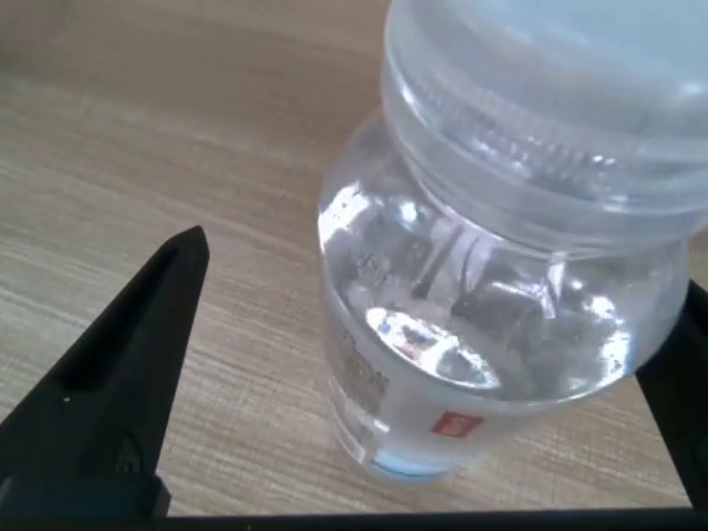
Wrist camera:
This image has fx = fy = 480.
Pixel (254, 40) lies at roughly 0.305 m from the camera.
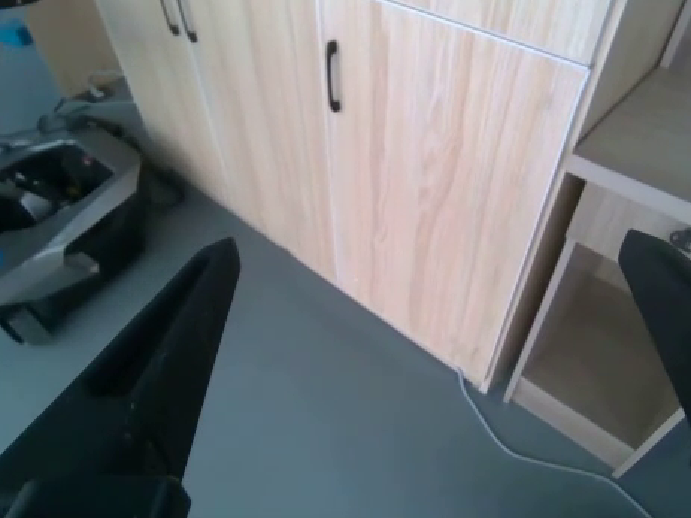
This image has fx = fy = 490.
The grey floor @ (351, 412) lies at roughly 1.087 m from the camera.
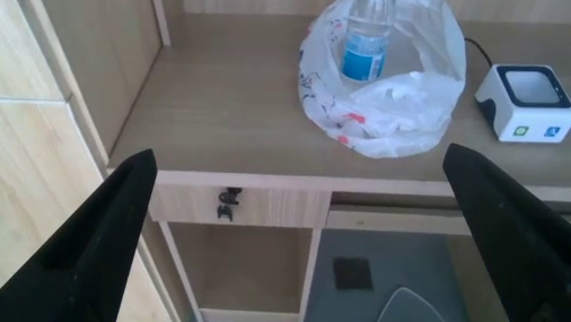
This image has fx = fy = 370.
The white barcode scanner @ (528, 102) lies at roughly 0.556 m from the camera.
